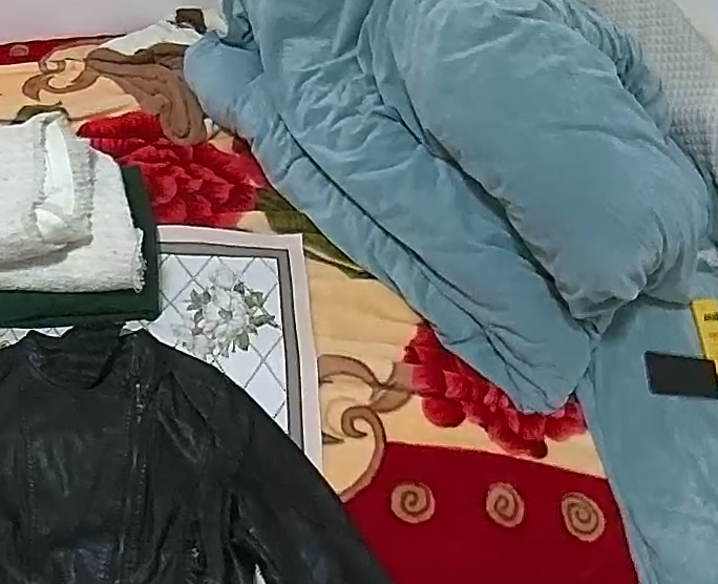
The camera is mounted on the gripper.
Prompt: The spot at pixel (65, 451) is how far from the camera?
Response: The depth of the spot at pixel (65, 451) is 64.5 cm.

Prompt: Where along the depth axis is the spot at pixel (138, 155), counting from the camera?
Response: By my estimate, the spot at pixel (138, 155) is 100.2 cm from the camera.

Prompt: Which has the lower depth value, the spot at pixel (167, 254) or the spot at pixel (174, 424)?
Response: Comparing how far the spot at pixel (167, 254) and the spot at pixel (174, 424) are from the camera, the nearer is the spot at pixel (174, 424).

